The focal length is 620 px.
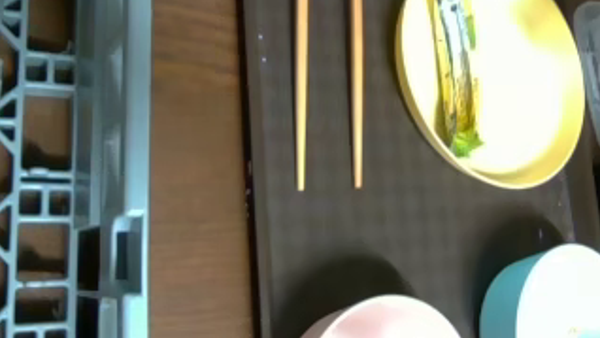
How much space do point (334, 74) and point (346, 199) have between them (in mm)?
82

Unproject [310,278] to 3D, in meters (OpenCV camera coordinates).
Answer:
(0.006, 0.066, 0.374)

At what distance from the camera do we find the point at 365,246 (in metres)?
0.397

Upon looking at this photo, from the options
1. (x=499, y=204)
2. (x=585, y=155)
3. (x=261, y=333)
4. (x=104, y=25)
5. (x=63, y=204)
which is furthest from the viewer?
(x=585, y=155)

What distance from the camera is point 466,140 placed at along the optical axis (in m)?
0.442

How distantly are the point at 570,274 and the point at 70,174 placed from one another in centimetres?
33.7

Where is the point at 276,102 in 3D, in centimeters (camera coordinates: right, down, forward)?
(-1.5, -4.1, 38.2)

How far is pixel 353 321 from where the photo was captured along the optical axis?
342 millimetres

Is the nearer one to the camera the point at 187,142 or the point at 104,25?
the point at 104,25

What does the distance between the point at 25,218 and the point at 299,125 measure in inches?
6.65

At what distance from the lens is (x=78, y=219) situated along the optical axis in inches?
11.61

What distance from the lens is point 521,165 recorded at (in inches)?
18.53

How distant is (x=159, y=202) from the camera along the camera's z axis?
33.8 cm

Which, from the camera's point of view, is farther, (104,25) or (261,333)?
(261,333)

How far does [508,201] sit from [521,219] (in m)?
0.018

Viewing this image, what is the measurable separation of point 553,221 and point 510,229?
49 millimetres

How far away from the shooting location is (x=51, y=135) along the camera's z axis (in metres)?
0.309

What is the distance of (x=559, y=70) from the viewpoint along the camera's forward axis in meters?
0.502

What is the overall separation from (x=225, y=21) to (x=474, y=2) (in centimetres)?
20.9

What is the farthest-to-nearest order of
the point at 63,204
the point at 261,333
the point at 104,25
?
the point at 261,333 > the point at 63,204 > the point at 104,25

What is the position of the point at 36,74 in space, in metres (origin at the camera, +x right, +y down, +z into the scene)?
(-0.136, -0.049, 0.309)

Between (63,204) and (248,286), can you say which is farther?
(248,286)

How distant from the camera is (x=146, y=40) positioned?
0.245m
